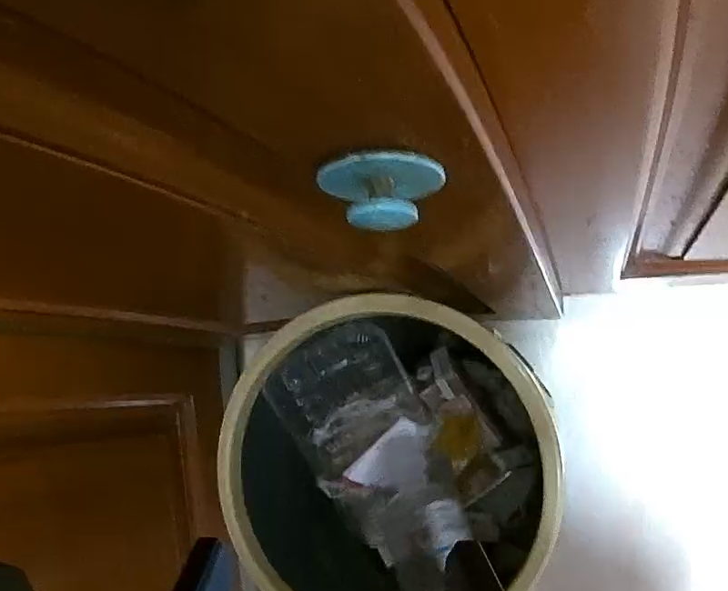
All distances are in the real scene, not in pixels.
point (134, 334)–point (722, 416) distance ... 59.2 cm
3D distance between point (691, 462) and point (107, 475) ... 57.6 cm
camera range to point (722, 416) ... 50.0 cm
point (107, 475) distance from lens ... 44.2 cm
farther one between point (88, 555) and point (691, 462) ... Point (691, 462)
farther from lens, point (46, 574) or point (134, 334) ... Point (134, 334)
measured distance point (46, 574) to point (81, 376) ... 16.7 cm
